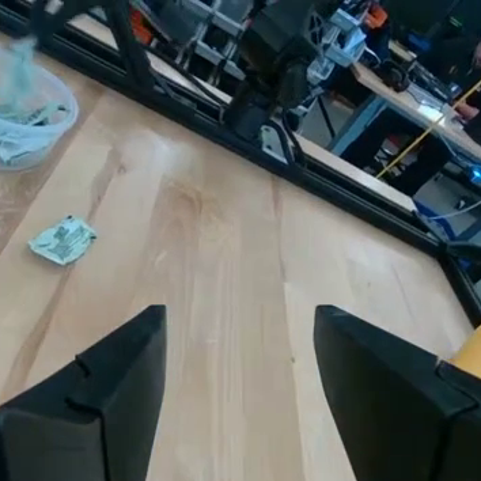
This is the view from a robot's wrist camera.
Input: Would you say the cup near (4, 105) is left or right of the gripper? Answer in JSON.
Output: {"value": "left"}
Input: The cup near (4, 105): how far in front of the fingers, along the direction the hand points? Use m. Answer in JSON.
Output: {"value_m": 0.287}
